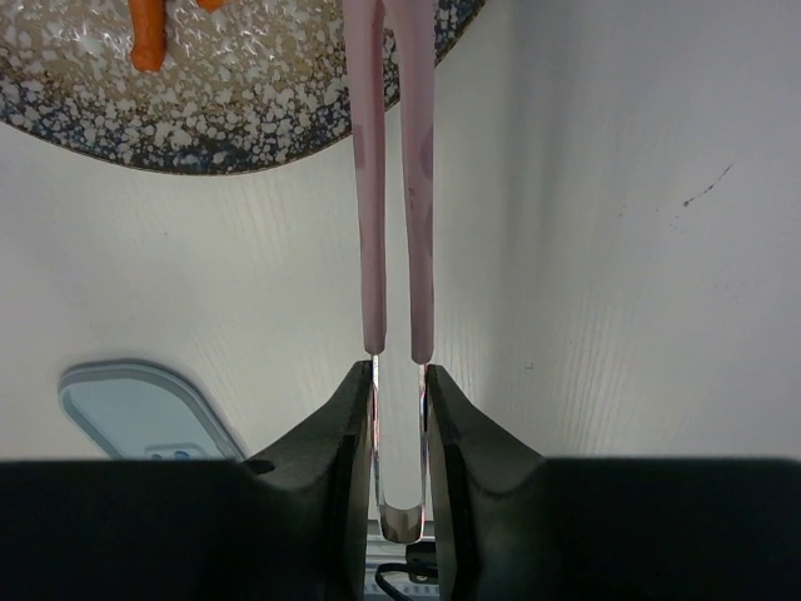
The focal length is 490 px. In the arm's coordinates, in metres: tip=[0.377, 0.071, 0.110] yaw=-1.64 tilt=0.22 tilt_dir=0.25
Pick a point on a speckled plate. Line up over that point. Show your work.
Speckled plate: pixel (248, 93)
Going straight down, the gripper lands at: (416, 215)
Gap right in the picture: about -0.065 m
Gap up in the picture: about 0.057 m
Picture right, in the arm's axes = (cos(yaw), sin(yaw)) = (cos(-1.64), sin(-1.64)) = (-0.069, -0.998)
Picture up, in the arm's axes = (-sin(yaw), cos(yaw)) = (0.998, -0.069)
Move = gap right * picture right + gap up * picture up = -0.065 * (-0.069, -0.998) + 0.057 * (0.998, -0.069) = (0.061, 0.061) m
Goal = tip + move = (0.377, 0.071) + (0.061, 0.061) = (0.438, 0.132) m
Distance to move = sqrt(0.061^2 + 0.061^2) = 0.086 m
Already lined up (within 0.02 m)? 0.086 >= 0.02, so no
